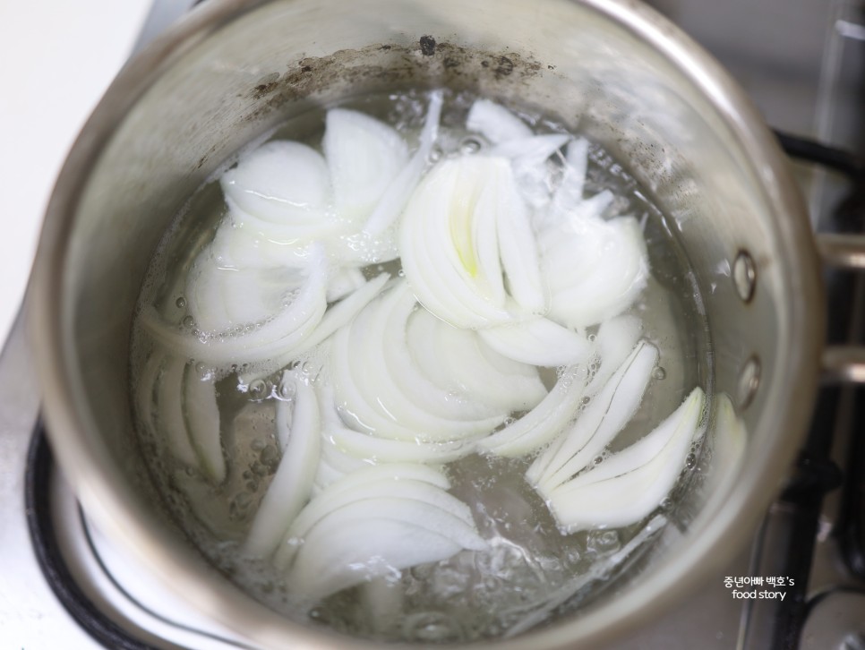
* **the spot at column 503, row 136/the spot at column 249, row 525 closer to camera:** The spot at column 249, row 525
* **direct distance the sliced onion at column 375, row 543–the spot at column 503, row 136:** 0.139 m
* **Euclidean distance the spot at column 249, row 525 to the spot at column 56, row 64:** 0.160 m
* **camera-to-sliced onion at column 375, row 543 distance:** 0.258 m
* **the spot at column 809, row 103 depth:** 0.321 m
* **the spot at column 56, row 64 z distance from camera:** 0.295 m
